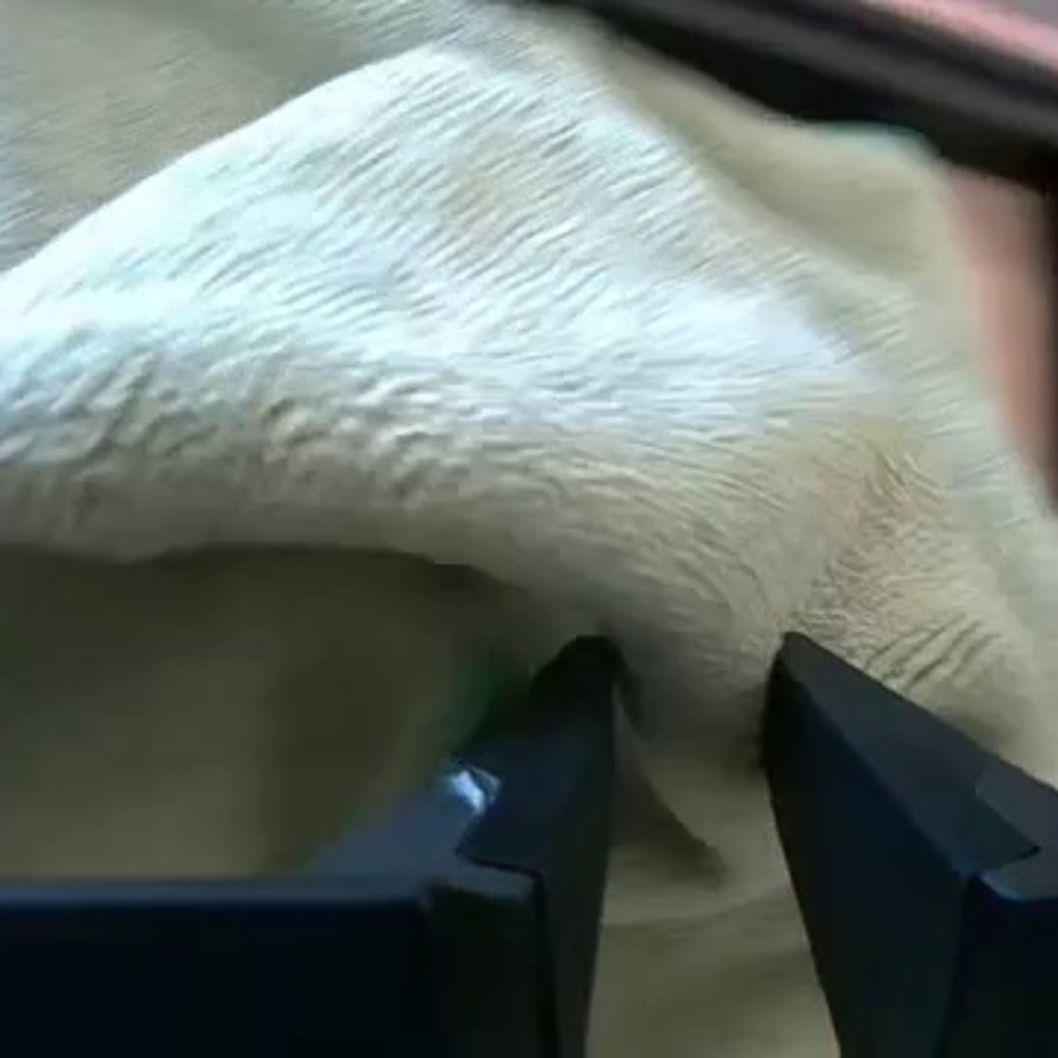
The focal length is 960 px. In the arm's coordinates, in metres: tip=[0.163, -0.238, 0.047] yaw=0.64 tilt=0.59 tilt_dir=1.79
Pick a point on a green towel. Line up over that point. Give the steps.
Green towel: pixel (680, 653)
Spot straight below the gripper: (709, 689)
Offset right in the picture ≈ -0.007 m
Offset up in the picture ≈ 0.004 m
Picture right, in the arm's axes = (cos(yaw), sin(yaw)) = (cos(0.64), sin(0.64)) = (0.802, 0.597)
Picture up, in the arm's axes = (-sin(yaw), cos(yaw)) = (-0.597, 0.802)
Move = offset right × picture right + offset up × picture up = -0.007 × (0.802, 0.597) + 0.004 × (-0.597, 0.802) = (-0.008, -0.001) m
Target = tip + move = (0.163, -0.238) + (-0.008, -0.001) = (0.155, -0.239) m
Distance to move = √((-0.008)² + (-0.001)²) = 0.008 m
Lined up before the move (within 0.02 m)? 0.008 < 0.02, so yes
